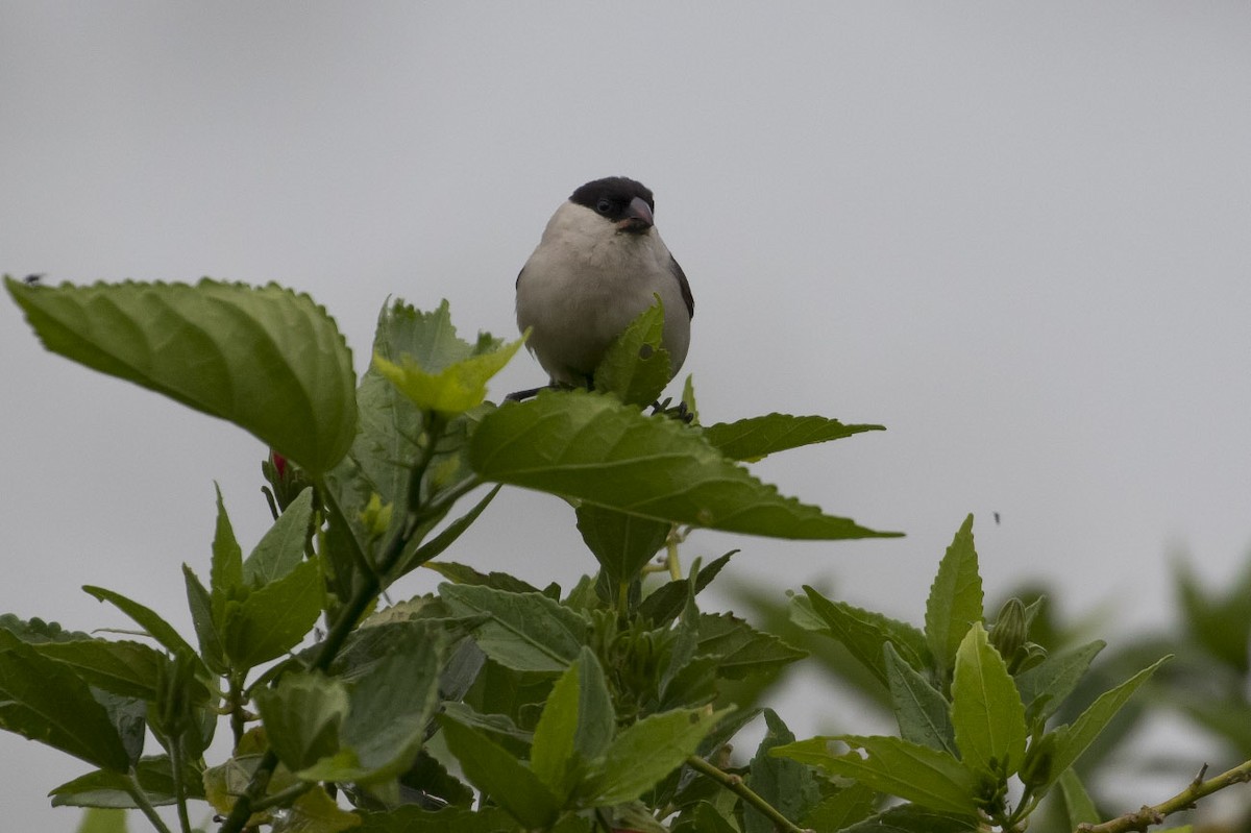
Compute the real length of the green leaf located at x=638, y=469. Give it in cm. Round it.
Roughly 9 cm
